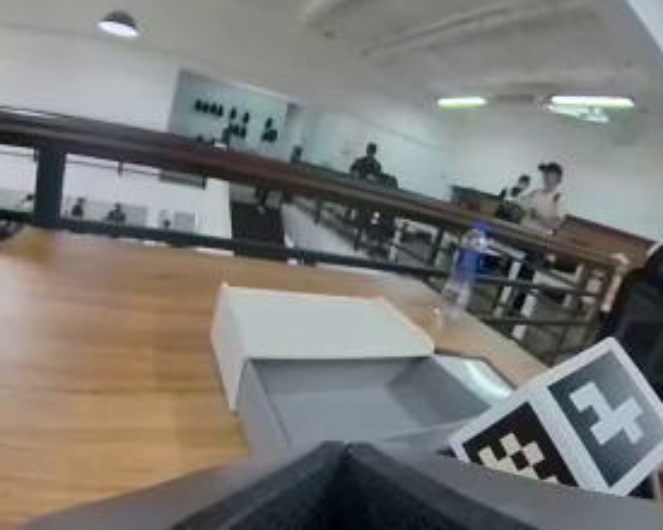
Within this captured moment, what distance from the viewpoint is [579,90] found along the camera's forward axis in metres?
4.342

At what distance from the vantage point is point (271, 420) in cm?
27.8

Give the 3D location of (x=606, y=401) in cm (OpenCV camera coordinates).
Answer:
(12.8, 6.4, 14.0)

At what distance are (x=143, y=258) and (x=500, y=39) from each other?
18.056 ft

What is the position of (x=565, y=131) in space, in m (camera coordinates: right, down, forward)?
(3.895, -2.240, 5.281)

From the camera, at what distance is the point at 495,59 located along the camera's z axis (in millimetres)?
4908

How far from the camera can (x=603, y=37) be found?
3.148 m

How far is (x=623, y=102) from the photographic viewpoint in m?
3.538

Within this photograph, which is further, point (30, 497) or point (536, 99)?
point (536, 99)

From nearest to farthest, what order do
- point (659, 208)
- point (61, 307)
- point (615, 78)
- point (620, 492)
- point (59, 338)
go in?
point (620, 492), point (59, 338), point (61, 307), point (615, 78), point (659, 208)

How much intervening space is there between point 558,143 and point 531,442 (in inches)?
266.87

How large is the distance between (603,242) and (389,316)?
5947mm

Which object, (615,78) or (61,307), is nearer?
(61,307)

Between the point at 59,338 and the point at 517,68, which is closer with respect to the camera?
the point at 59,338

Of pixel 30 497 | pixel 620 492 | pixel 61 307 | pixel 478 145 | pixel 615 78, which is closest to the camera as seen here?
pixel 620 492

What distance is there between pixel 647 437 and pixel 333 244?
4.911 m

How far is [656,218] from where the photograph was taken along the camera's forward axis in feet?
13.460

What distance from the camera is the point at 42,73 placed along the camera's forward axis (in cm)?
467.4

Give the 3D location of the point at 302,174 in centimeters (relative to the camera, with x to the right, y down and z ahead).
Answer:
(-7.6, -23.9, 94.3)

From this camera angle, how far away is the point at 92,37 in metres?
4.782

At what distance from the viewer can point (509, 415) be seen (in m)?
0.155

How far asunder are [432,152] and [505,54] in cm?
205.3

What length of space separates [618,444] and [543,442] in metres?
0.035
